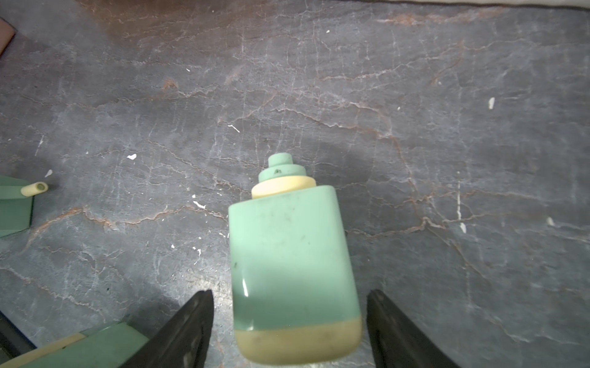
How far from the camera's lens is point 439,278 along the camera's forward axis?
0.14 metres

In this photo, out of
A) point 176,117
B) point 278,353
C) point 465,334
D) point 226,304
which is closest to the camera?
point 278,353

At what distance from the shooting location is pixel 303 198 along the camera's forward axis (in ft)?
0.29

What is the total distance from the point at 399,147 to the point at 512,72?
0.10 meters

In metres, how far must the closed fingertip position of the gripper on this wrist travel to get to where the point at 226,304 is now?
0.10

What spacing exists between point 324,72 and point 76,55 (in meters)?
0.33

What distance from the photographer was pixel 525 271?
128 millimetres

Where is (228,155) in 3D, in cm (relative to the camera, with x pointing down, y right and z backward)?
(-2.4, -5.6, -19.1)

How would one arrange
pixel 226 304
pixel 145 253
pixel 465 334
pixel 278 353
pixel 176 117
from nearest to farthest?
pixel 278 353 → pixel 465 334 → pixel 226 304 → pixel 145 253 → pixel 176 117

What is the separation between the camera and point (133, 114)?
228 millimetres

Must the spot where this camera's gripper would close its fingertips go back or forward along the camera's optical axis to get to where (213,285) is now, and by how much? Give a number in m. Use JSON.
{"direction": "forward", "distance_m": 0.075}

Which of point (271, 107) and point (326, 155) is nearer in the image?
point (326, 155)

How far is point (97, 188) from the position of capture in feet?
0.72

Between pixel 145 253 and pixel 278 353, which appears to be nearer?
pixel 278 353

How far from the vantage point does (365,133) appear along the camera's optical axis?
0.550 ft

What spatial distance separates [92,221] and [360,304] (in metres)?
0.26

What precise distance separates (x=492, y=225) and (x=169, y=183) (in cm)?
26.0

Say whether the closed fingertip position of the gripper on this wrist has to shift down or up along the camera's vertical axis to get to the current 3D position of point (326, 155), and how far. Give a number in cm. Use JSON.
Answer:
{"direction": "up", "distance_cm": 7.2}

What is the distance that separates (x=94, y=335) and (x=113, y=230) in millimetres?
86

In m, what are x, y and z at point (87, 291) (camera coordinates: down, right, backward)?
(0.096, -0.192, -0.196)

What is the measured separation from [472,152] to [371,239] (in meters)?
0.09

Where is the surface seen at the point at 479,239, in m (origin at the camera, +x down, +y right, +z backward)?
(0.035, 0.127, -0.137)

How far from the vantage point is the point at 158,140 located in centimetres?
21.3

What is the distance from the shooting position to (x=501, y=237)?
0.441 ft

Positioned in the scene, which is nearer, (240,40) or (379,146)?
(379,146)

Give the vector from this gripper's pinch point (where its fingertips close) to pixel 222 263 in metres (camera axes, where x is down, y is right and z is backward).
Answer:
(0.012, -0.056, -0.077)

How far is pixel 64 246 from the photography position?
0.21 m
